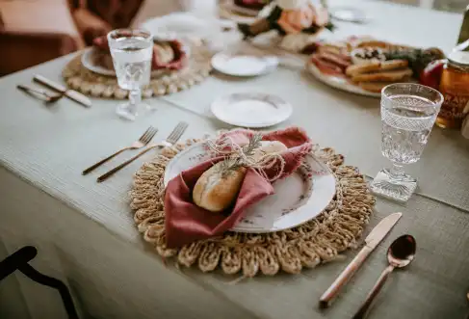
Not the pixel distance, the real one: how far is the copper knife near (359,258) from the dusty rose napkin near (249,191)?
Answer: 180 mm.
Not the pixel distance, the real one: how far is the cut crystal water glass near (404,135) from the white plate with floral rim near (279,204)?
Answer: 237 mm.
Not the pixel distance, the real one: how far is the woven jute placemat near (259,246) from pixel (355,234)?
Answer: 142 mm.
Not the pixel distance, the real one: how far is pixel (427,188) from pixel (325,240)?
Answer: 251 mm.
